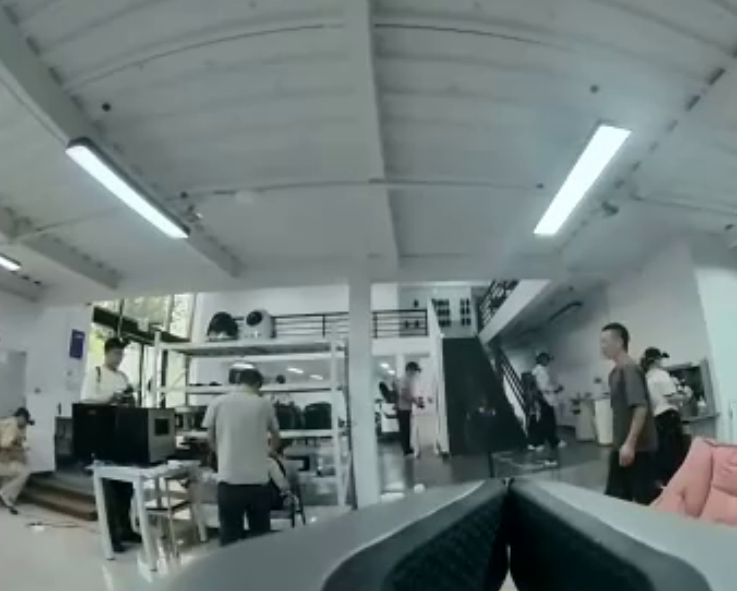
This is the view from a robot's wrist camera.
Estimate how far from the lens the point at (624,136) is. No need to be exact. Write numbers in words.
One hundred twenty-eight centimetres.
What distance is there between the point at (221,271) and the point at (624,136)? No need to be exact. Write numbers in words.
Four hundred nineteen centimetres.
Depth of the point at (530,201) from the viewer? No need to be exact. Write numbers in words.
Two hundred sixty-three centimetres.
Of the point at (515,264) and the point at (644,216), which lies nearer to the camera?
The point at (644,216).
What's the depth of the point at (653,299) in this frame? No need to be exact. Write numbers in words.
Two hundred ninety-five centimetres.
